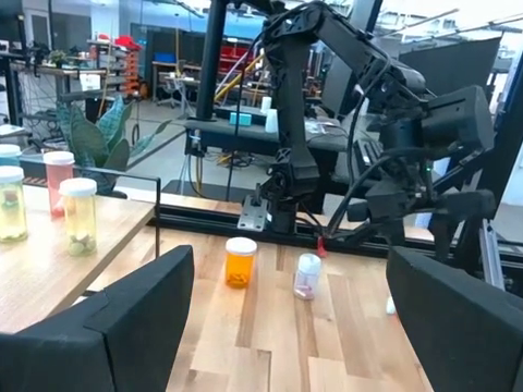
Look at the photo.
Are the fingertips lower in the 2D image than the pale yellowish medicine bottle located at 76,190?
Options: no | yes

yes

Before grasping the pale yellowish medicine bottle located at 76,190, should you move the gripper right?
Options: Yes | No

No

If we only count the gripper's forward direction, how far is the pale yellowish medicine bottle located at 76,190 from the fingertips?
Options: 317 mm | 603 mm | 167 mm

167 mm

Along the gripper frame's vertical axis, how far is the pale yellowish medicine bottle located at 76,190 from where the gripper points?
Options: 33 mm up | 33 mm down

33 mm down

